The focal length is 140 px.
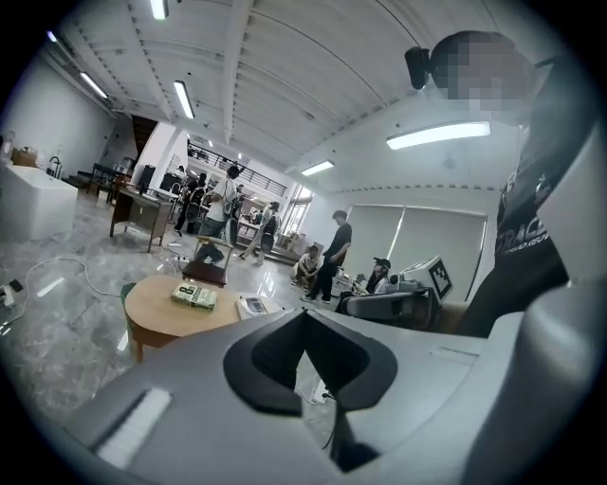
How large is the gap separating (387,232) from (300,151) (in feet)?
9.649

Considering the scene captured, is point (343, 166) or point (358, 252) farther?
point (358, 252)

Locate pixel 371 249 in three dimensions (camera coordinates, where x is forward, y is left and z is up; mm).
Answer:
(3487, -1775, -236)

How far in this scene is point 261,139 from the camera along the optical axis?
3144mm

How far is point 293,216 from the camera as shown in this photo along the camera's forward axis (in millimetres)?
5578

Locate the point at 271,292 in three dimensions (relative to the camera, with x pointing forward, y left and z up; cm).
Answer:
(236.2, 53.4, -89.7)

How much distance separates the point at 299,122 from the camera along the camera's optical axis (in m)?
2.175

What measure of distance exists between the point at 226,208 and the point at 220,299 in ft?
4.998

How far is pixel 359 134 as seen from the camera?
1813 mm

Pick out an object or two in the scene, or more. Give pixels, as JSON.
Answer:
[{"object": "table", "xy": [156, 311]}]

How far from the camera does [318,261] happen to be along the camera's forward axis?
3284 mm

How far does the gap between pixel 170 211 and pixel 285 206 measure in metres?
4.056

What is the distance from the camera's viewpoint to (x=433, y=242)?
2.264 meters

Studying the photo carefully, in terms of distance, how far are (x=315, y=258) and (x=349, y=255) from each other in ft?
4.345

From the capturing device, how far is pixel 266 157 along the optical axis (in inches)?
157.43

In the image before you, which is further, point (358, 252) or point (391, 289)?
point (358, 252)

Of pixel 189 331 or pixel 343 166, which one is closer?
pixel 189 331

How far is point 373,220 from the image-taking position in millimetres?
3681
